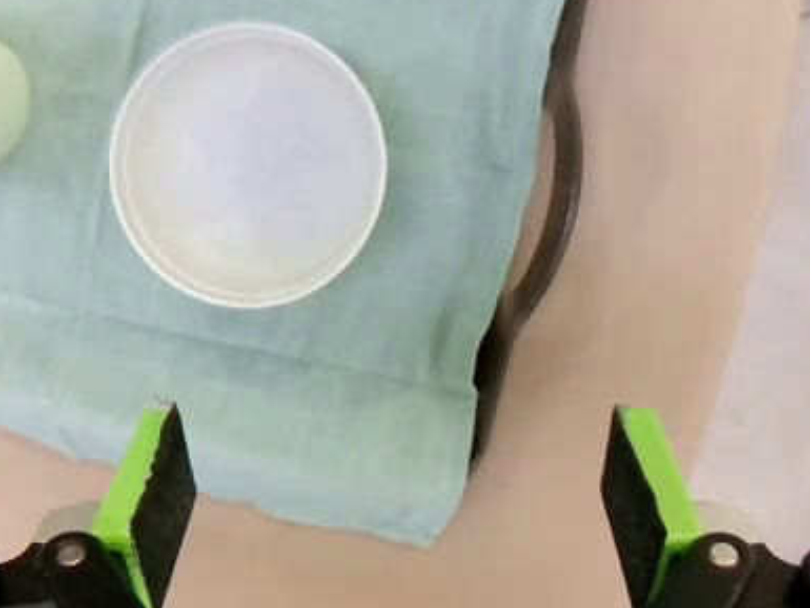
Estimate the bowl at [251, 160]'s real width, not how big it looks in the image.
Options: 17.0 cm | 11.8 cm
11.8 cm
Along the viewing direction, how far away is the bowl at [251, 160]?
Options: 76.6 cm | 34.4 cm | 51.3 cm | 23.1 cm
34.4 cm
